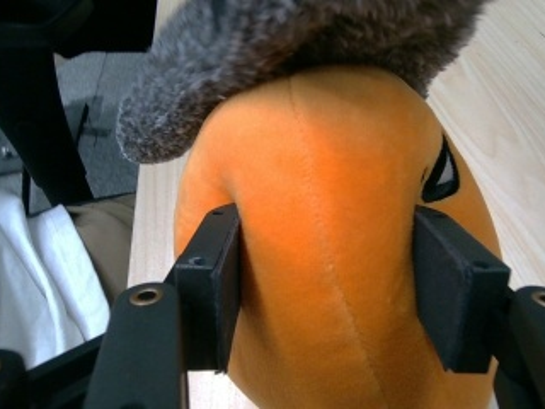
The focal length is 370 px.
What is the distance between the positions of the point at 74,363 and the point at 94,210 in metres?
0.316

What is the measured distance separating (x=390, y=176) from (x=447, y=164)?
0.035m

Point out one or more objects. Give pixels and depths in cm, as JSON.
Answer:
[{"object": "orange plush toy", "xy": [327, 237], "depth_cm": 7.8}, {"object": "cloth", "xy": [302, 51], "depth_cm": 8.7}]

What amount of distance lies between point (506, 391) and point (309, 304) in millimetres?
39

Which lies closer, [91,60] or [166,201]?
[166,201]

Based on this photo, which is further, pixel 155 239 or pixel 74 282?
pixel 74 282

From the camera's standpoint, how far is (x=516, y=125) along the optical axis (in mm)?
253

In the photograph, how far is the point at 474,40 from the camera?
316 mm

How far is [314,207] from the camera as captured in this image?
0.258ft

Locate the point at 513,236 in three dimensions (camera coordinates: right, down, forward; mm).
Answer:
(137, 18, 203)

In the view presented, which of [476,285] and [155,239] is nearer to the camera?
[476,285]

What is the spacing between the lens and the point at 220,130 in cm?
9.3

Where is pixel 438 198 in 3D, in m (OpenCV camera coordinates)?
(0.046, -0.002, 0.100)

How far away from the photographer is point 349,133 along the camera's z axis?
0.080 metres

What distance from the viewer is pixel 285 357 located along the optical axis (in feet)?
0.272

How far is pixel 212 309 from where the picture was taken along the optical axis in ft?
0.232

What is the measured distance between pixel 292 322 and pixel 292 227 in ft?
0.069

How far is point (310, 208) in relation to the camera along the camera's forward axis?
0.259 feet
